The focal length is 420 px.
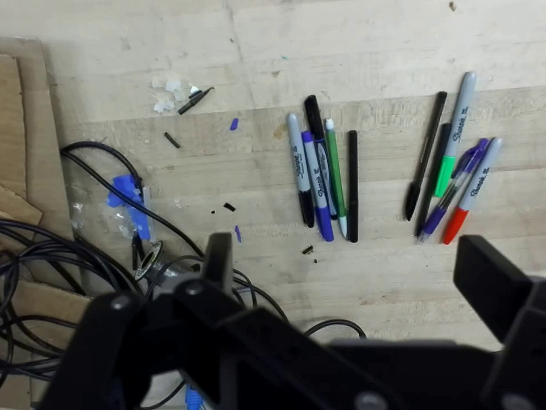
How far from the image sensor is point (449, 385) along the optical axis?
8.4cm

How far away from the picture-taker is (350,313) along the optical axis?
564 millimetres

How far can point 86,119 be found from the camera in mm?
417

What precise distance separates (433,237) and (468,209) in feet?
0.177

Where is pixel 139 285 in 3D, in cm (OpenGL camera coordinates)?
(-16.5, -9.9, -51.1)

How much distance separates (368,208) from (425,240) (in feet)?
0.287

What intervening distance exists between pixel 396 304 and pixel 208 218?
10.97 inches

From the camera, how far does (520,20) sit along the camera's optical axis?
0.390 metres

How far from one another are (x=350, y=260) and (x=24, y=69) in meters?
0.400

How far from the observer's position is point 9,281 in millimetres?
427

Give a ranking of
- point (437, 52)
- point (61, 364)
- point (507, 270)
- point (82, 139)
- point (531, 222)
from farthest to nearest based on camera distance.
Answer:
point (531, 222) > point (82, 139) > point (437, 52) > point (507, 270) > point (61, 364)

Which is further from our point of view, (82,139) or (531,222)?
(531,222)

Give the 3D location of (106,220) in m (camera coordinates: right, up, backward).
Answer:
(-0.191, -0.018, -0.474)

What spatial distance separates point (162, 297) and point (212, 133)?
331 mm

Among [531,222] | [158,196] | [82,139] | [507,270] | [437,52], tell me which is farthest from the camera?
[531,222]

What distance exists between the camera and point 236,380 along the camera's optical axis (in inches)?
3.81

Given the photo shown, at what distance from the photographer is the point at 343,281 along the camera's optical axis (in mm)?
536

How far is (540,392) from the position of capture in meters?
0.072

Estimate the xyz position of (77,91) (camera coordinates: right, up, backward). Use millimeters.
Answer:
(-190, 110, -403)

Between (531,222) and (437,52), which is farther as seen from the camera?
(531,222)

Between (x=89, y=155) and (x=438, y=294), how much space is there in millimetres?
460

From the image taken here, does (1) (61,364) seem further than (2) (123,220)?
No

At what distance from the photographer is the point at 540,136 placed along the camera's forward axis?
0.449 m
